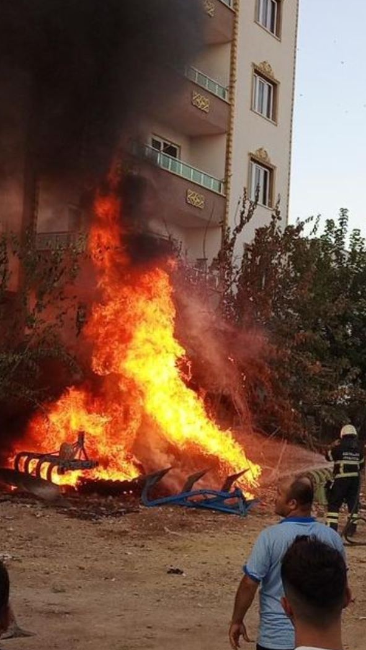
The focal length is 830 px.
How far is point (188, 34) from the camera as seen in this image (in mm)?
19114

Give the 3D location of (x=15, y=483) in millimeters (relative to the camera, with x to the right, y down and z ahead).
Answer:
(-2755, 2598, 13845)

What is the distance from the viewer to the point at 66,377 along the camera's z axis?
16.0 m

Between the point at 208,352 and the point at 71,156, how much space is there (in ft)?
15.8

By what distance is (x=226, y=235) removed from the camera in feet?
63.9

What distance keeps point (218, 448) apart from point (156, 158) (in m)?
7.14

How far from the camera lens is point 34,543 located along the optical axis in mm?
10316

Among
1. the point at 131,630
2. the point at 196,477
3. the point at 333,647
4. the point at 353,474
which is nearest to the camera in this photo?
the point at 333,647

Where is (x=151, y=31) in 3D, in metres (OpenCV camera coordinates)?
(-0.67, -6.13, 17.36)

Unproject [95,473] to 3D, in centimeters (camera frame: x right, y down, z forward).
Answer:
(-152, 256, 1453)

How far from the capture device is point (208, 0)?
20655 mm

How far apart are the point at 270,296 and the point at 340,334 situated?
315 centimetres

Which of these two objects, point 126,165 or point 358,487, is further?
point 126,165

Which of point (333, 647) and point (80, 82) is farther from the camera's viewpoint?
point (80, 82)

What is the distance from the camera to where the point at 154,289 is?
16592mm

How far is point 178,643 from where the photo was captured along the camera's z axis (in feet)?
21.4

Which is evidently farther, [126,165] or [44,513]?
[126,165]

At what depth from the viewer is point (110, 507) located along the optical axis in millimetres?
13010

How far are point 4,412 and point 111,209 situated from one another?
460cm

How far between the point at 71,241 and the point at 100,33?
4.25 metres

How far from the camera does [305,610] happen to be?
2.28m

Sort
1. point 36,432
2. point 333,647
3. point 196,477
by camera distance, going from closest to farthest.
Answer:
point 333,647, point 196,477, point 36,432

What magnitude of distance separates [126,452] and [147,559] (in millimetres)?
5627
